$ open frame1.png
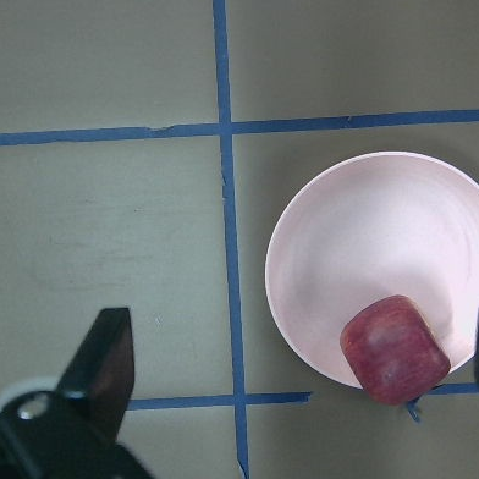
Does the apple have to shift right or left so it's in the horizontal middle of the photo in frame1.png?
left
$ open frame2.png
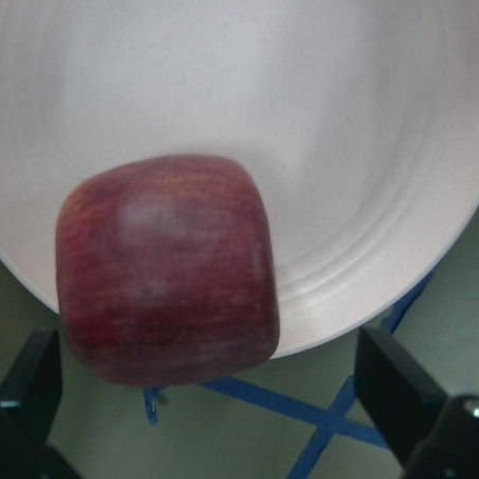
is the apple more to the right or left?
left
